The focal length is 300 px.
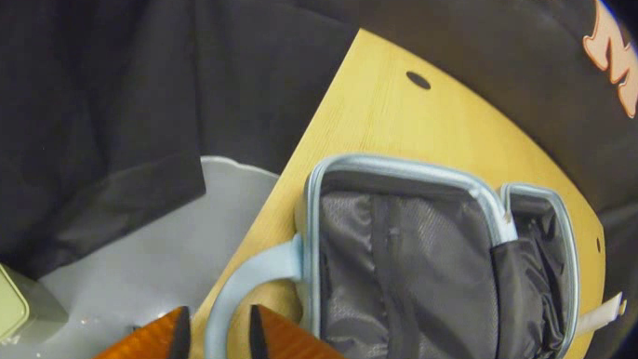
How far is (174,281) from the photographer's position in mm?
826

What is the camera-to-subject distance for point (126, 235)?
806 mm

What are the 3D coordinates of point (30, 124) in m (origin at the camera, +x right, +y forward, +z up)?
(-0.459, 0.308, 0.118)

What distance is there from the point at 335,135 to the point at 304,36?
0.439 meters

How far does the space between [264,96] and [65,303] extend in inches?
38.45

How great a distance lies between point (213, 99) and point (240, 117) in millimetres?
106

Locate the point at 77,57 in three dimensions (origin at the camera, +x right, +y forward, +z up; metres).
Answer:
(-0.377, 0.335, 0.249)

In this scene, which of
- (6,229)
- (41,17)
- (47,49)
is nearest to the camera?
(41,17)

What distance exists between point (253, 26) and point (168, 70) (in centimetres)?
22.6

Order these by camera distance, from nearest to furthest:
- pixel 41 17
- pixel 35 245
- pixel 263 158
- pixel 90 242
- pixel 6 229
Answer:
1. pixel 41 17
2. pixel 6 229
3. pixel 35 245
4. pixel 90 242
5. pixel 263 158

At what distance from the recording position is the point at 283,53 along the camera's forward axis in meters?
0.656

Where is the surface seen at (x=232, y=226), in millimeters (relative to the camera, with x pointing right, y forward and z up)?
(-300, 1008, -190)

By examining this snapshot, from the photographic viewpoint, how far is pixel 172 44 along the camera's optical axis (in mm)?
518

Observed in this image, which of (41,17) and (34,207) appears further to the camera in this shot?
(34,207)

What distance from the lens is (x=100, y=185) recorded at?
0.607m

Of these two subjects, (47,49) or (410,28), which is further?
(410,28)

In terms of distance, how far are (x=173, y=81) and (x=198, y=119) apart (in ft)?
0.855

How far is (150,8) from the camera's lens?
41.4 cm

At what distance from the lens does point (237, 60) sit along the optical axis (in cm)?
68.0

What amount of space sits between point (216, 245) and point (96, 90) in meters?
0.702

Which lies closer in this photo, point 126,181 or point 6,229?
point 6,229

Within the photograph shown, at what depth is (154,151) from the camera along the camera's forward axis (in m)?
0.694

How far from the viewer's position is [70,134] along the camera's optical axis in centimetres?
41.8
